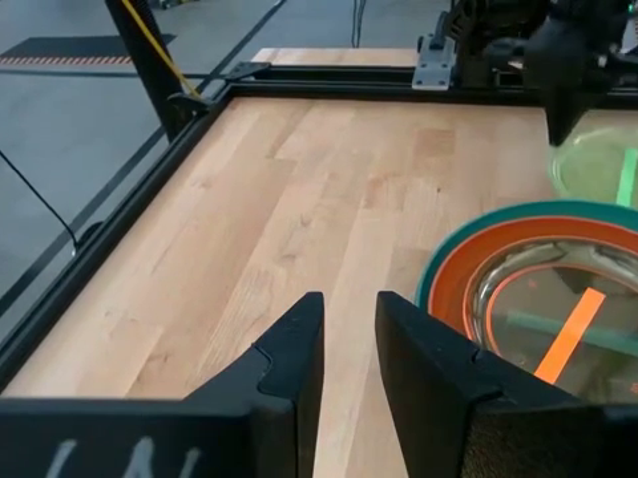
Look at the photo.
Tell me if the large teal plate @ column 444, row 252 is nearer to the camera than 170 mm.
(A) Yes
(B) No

B

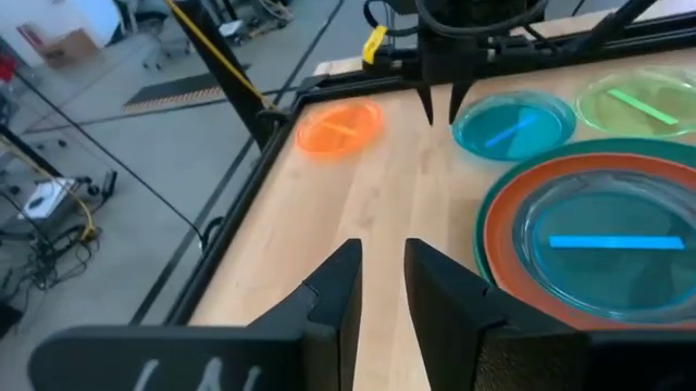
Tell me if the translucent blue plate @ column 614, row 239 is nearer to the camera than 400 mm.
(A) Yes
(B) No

A

